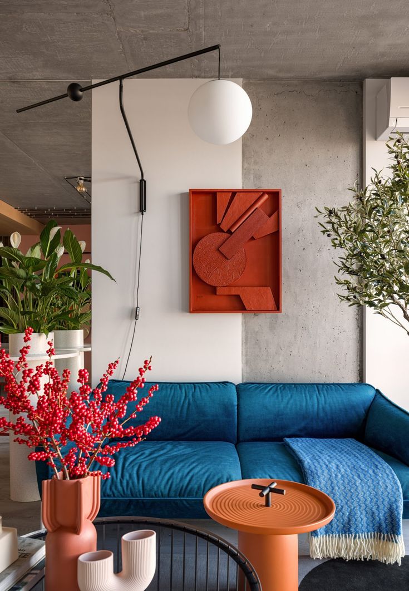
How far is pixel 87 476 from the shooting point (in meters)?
1.10

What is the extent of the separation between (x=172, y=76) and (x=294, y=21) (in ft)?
3.05

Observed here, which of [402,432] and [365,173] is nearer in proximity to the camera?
[402,432]

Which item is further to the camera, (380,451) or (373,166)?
(373,166)

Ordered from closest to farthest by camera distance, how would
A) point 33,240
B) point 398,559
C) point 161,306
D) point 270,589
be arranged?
1. point 270,589
2. point 398,559
3. point 161,306
4. point 33,240

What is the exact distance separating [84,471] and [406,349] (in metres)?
2.63

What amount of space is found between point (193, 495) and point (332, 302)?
64.1 inches

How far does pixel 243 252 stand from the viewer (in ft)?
10.3

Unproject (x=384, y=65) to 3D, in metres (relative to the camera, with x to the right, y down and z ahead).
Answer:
(1.17, -1.49, 3.05)

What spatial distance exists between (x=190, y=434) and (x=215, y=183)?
1.65m

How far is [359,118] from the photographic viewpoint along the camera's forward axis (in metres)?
3.24

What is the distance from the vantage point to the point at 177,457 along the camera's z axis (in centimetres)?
241

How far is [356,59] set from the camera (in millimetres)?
2969

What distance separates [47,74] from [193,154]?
1.09 m

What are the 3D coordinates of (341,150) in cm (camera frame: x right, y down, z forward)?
(94, -100, 323)

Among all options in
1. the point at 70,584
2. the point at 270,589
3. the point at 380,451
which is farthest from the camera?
the point at 380,451

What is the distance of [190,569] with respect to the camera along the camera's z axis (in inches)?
84.2

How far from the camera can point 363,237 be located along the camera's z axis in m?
2.37

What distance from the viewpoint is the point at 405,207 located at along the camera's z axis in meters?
2.29

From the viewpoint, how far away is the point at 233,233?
124 inches

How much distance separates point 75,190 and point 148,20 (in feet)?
13.6

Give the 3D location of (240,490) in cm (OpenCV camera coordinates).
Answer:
(15, 79, 190)

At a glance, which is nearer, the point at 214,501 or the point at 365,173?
the point at 214,501
